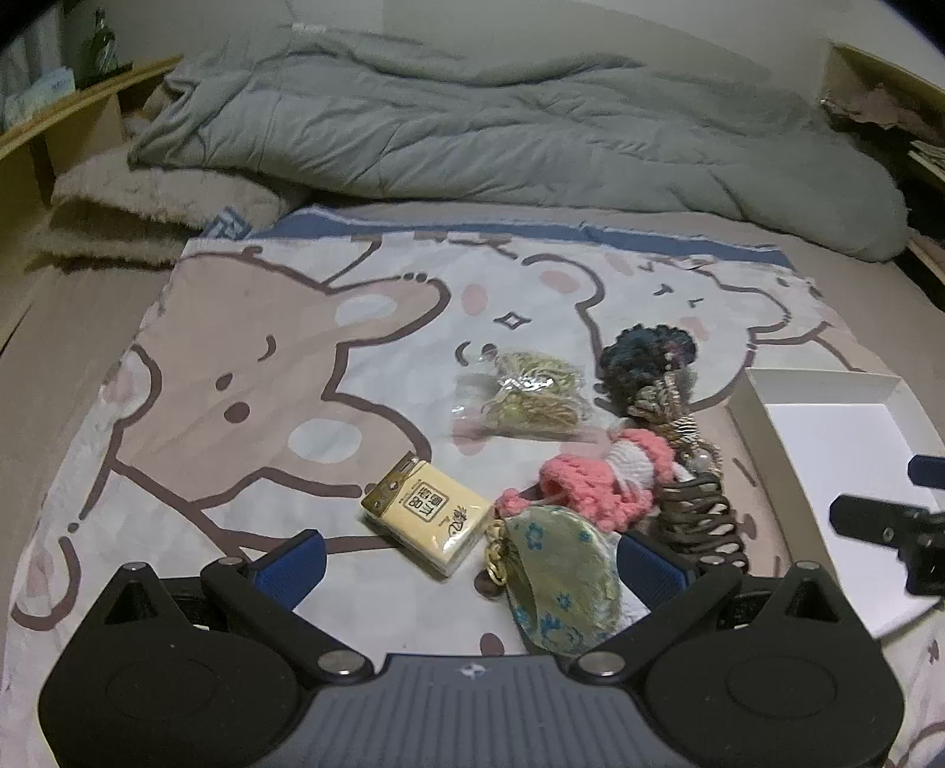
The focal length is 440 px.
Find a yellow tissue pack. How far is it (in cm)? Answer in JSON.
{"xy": [427, 521], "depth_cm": 27.8}
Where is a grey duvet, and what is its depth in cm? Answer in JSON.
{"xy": [472, 119], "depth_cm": 62.6}
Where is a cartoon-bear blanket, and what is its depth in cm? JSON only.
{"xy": [248, 331], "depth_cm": 42.0}
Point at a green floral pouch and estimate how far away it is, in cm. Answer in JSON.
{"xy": [560, 582], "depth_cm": 22.0}
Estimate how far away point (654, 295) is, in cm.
49.2
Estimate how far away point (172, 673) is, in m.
0.048
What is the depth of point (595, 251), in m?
0.527
